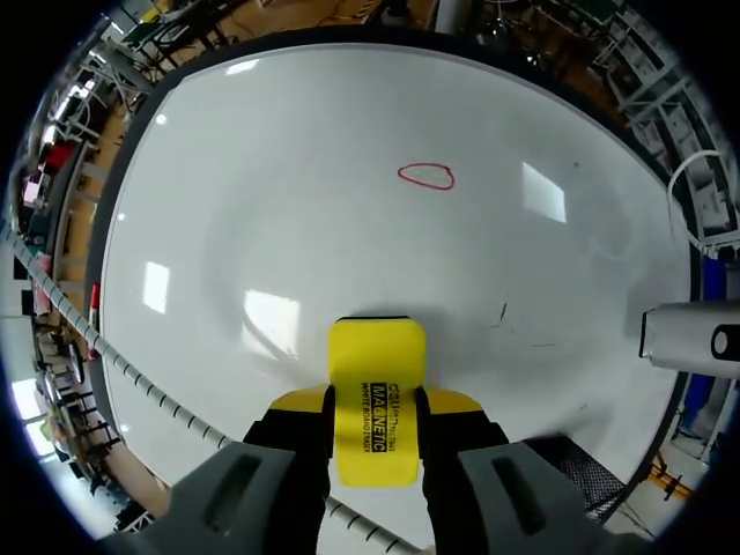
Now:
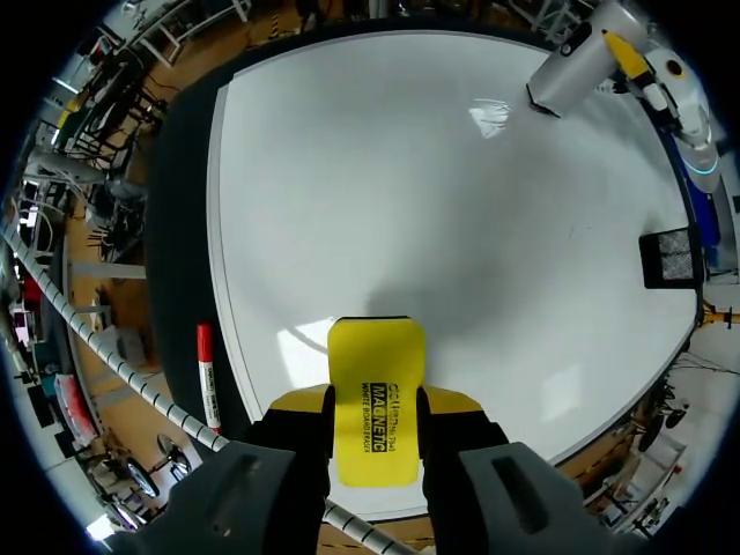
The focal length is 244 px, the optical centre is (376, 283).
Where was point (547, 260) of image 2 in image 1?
[264, 395]
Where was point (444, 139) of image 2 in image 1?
[221, 211]
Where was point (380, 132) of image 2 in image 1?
[188, 189]
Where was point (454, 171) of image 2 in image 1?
[209, 253]
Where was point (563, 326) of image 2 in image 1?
hidden
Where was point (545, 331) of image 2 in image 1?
hidden
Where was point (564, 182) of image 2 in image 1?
hidden
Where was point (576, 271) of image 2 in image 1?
hidden
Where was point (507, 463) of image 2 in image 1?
on the gripper
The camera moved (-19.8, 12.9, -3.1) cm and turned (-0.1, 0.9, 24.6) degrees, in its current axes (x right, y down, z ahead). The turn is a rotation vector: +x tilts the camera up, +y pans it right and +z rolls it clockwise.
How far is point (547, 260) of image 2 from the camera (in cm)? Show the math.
Match in image 1: (264, 395)
Lens distortion: too large to triangulate
Depth by eye ~ 18.1 cm
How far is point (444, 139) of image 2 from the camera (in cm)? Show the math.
Match in image 1: (221, 211)
Lens distortion: too large to triangulate
Depth by eye ~ 18.7 cm
